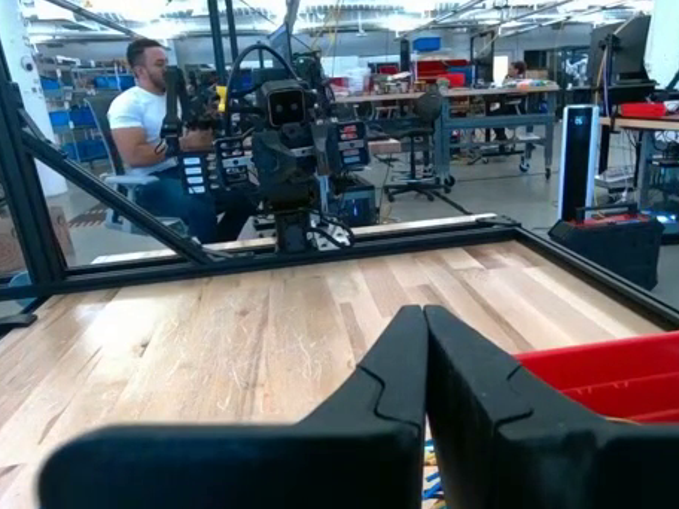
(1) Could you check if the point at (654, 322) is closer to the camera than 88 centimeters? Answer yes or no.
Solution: Yes.
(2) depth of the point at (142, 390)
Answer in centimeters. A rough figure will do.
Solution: 44
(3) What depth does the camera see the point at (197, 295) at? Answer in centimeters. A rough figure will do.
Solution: 62
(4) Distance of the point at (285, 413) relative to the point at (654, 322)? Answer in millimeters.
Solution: 377
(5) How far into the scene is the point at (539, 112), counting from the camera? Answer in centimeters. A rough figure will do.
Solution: 407
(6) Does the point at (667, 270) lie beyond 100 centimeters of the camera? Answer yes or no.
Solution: Yes.
